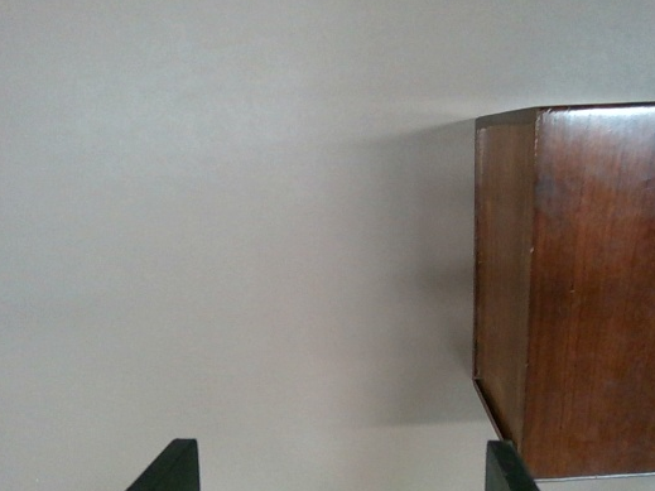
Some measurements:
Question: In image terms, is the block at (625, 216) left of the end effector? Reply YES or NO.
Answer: NO

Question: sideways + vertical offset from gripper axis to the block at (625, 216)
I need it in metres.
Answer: 0.219 metres right, 0.095 metres up

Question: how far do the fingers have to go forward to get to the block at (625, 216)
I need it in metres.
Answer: 0.248 metres

